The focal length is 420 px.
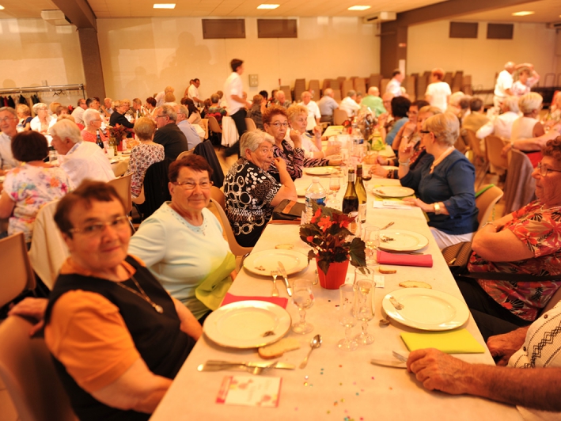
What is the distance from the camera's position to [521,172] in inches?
176

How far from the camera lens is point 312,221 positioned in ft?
5.35

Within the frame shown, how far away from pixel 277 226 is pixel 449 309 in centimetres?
121

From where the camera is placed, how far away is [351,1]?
11348mm

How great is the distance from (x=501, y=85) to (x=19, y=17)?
11.8 m

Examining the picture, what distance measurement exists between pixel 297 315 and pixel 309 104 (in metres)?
8.79

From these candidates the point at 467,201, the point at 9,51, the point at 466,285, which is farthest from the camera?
the point at 9,51

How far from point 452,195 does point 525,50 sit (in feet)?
60.8

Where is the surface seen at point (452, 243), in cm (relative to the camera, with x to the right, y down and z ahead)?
(122, 23, 298)

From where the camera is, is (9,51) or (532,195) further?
(9,51)

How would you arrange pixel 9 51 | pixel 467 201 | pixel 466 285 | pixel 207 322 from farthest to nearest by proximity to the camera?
pixel 9 51 → pixel 467 201 → pixel 466 285 → pixel 207 322

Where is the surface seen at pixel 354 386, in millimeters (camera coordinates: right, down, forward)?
(204, 485, 1153)

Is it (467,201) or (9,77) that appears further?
(9,77)

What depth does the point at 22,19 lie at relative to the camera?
10.1 metres

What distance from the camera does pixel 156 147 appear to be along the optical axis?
446 cm

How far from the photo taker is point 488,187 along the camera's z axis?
10.2 ft

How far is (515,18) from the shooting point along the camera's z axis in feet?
53.0

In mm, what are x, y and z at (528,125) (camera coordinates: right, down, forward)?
(3101, -1066, 5312)

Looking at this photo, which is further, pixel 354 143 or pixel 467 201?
pixel 354 143

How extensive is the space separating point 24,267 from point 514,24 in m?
19.9

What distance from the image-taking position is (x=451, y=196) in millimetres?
2969

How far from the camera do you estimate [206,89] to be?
13.4m

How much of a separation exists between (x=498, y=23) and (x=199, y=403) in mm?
19638
